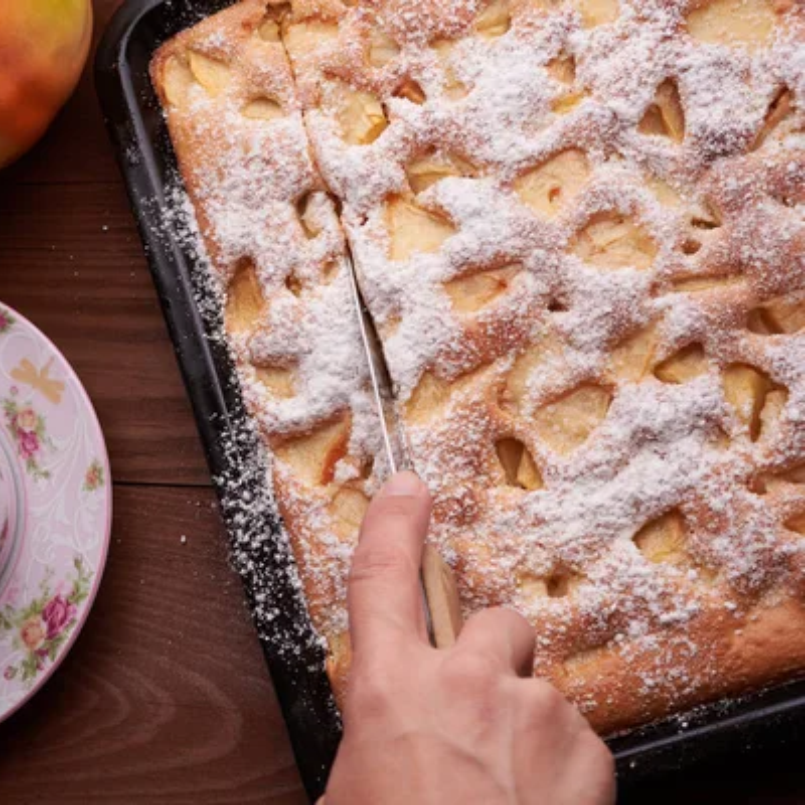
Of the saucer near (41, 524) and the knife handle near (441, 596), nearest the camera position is the knife handle.
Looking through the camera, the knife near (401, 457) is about 57.4 cm away.
